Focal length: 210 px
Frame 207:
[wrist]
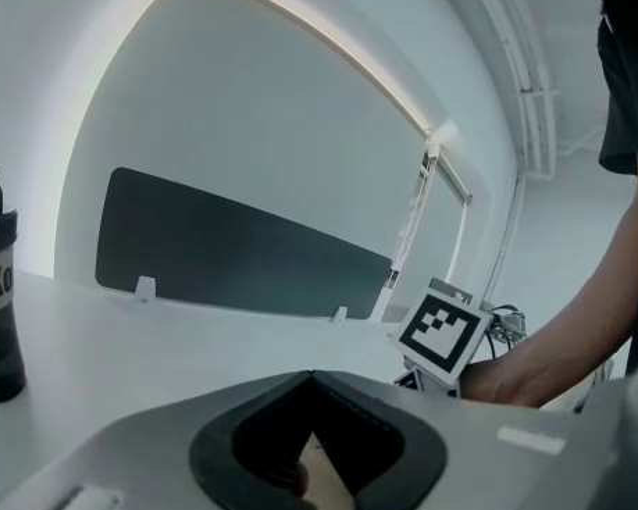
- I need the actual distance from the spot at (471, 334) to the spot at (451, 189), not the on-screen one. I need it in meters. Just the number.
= 1.572
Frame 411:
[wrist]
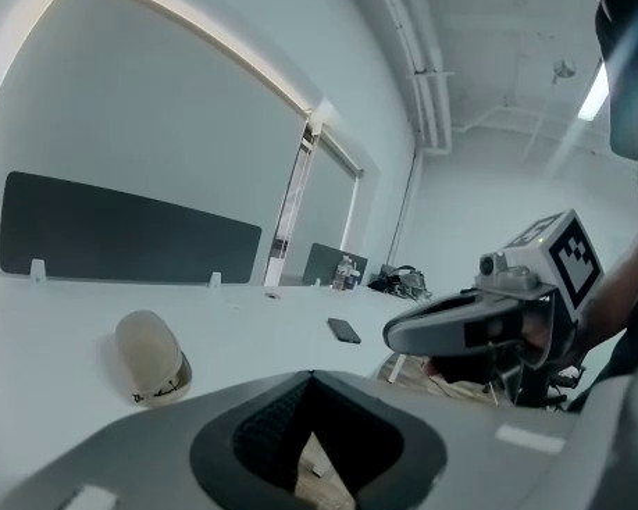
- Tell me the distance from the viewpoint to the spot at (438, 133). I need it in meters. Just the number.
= 2.591
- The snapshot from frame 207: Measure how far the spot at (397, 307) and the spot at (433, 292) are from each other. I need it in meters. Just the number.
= 1.149
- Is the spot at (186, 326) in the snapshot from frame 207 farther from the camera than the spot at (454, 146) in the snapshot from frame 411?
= No
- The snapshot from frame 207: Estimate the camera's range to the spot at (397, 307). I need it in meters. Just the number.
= 1.221
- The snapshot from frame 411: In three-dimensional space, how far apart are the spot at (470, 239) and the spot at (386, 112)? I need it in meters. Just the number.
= 1.996
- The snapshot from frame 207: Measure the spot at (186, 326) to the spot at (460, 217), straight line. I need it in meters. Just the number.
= 1.891
